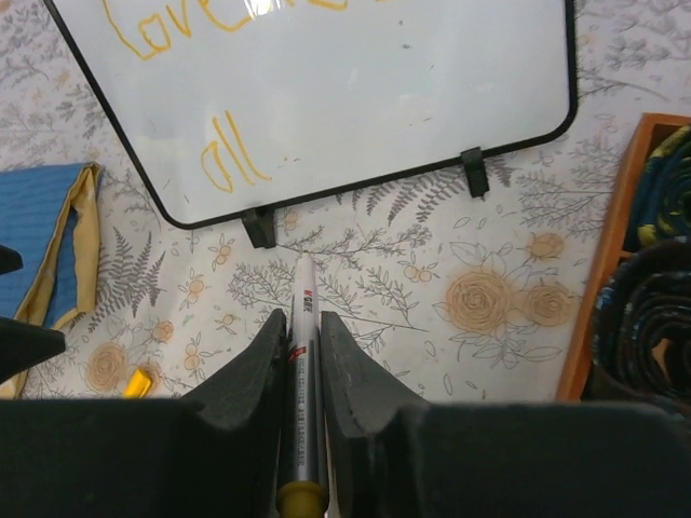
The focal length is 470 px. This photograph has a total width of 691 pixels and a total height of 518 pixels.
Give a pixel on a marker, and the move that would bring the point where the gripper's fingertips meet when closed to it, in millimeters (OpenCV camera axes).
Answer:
(305, 378), offset (3, 9, -36)

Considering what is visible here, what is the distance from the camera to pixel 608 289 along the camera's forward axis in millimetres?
226

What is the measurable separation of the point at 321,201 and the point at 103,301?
20.8 cm

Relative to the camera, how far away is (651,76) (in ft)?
1.106

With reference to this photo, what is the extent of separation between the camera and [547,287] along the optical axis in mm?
303

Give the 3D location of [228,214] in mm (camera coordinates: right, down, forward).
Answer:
(-91, -34, 354)

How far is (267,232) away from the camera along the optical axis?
347mm

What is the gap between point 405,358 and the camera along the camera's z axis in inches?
12.12

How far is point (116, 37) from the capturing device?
0.287 metres

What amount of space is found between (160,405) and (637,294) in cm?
25.4

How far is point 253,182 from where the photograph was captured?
338mm

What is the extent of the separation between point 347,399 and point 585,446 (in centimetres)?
5.0

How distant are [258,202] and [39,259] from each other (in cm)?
21.7

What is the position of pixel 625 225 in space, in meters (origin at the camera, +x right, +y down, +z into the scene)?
(0.146, -0.018, 0.256)

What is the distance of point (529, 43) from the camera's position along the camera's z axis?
27.7 centimetres

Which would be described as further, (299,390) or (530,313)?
(530,313)

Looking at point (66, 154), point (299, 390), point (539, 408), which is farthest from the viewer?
point (66, 154)

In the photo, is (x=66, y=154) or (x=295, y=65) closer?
(x=295, y=65)
